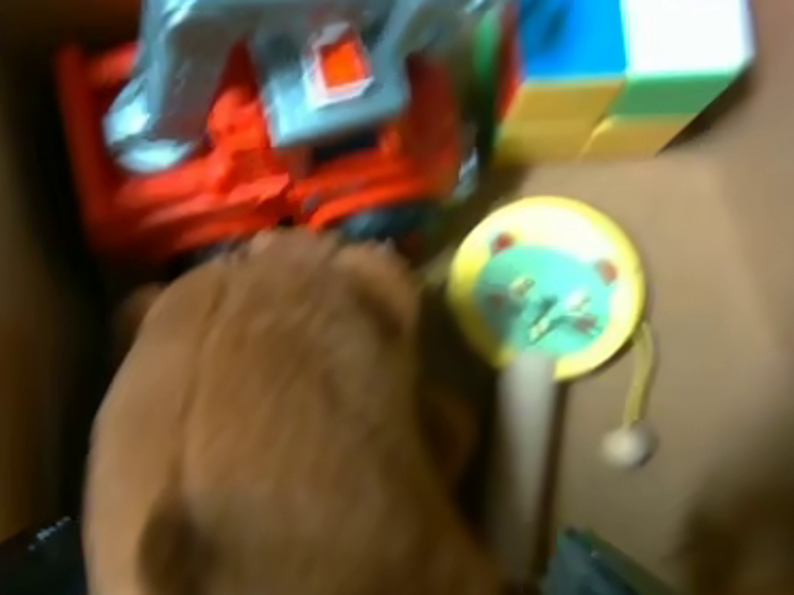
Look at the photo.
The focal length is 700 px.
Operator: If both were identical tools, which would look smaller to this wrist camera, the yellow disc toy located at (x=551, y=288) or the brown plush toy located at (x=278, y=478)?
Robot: the yellow disc toy
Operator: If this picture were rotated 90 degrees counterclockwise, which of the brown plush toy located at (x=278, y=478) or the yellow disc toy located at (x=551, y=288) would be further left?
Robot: the yellow disc toy
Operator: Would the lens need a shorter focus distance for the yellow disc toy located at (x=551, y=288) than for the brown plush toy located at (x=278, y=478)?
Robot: no
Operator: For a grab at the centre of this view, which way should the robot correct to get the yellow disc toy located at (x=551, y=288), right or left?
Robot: right
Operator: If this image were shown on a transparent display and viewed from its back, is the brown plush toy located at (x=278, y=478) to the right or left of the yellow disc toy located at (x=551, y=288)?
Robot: right
